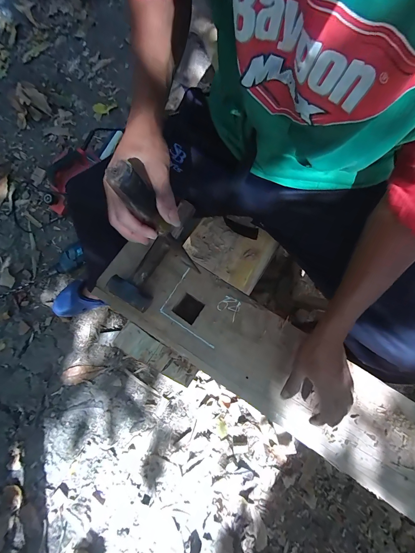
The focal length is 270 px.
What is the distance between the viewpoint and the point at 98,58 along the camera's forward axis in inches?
44.84

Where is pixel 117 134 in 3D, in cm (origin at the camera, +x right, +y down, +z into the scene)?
(-33.8, -53.4, 100.3)

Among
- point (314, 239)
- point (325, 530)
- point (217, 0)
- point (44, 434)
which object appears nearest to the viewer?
point (217, 0)

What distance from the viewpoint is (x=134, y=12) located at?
1.035 feet

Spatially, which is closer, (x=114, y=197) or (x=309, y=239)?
(x=114, y=197)

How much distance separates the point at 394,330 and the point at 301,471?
0.611m

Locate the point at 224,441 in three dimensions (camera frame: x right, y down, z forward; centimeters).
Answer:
(5.2, 50.8, 81.8)

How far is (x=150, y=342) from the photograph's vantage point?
511 millimetres

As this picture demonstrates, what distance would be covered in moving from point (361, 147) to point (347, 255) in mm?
231

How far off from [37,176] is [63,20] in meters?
0.746

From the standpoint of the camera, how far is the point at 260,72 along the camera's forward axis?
0.280 meters

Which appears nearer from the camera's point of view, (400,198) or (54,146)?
(400,198)

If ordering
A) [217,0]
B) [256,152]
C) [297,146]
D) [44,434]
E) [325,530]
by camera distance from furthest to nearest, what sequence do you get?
1. [44,434]
2. [325,530]
3. [256,152]
4. [297,146]
5. [217,0]

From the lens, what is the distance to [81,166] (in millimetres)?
923

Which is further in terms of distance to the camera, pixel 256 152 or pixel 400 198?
pixel 256 152

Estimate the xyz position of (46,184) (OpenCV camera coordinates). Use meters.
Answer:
(-0.628, -0.358, 1.034)

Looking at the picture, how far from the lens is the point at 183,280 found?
54.1 centimetres

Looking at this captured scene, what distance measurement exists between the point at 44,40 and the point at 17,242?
933mm

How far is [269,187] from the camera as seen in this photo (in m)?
0.498

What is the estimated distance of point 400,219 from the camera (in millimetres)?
332

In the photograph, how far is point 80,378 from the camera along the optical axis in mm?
867

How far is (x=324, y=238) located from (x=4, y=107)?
4.359ft

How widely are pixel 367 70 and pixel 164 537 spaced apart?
1078mm
